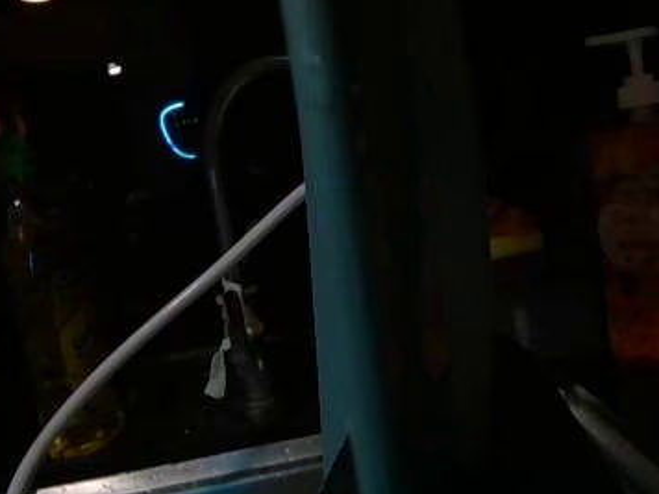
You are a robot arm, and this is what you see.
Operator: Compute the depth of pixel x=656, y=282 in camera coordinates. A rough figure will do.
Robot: 57 centimeters
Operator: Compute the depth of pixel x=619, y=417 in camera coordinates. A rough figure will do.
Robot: 54 centimeters
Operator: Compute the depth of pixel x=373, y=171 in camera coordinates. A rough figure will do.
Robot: 7 centimeters
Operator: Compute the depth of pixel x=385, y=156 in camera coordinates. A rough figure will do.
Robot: 7 centimeters
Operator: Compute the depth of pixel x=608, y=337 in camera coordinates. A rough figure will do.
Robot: 64 centimeters
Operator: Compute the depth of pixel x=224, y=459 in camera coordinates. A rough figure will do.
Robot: 64 centimeters
